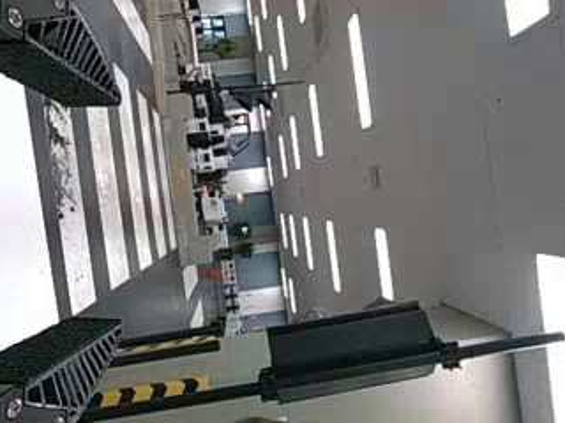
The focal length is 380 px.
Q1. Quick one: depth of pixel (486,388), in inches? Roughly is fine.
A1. 97in

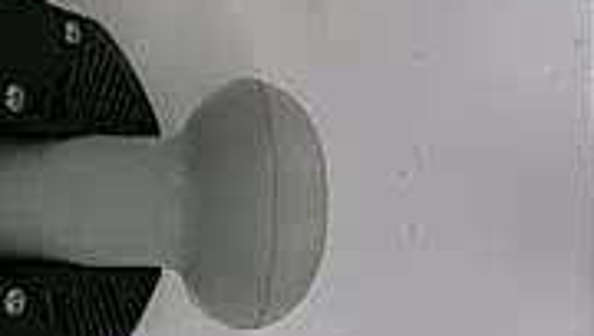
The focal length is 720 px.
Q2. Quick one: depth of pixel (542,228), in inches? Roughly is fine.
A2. 18in

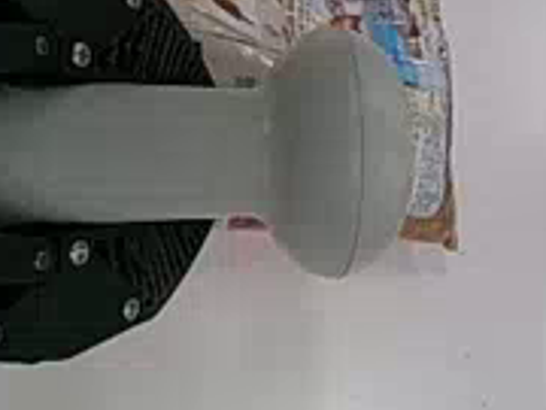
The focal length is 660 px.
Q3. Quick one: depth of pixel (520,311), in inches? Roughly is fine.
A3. 16in

